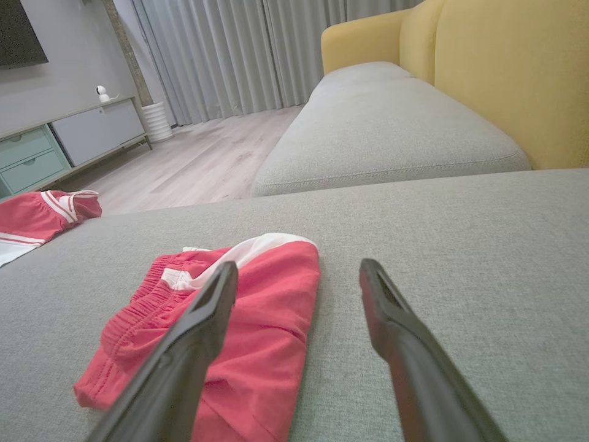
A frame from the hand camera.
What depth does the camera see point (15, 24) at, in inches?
Approximately 82.6 inches
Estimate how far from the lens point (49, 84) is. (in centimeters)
Approximately 240.4 centimeters
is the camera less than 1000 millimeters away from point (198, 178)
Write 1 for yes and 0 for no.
0
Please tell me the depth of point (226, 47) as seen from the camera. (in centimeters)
Approximately 351.5 centimeters
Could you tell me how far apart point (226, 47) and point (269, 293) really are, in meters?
Approximately 3.937 meters
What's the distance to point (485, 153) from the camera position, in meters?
Approximately 0.553 meters
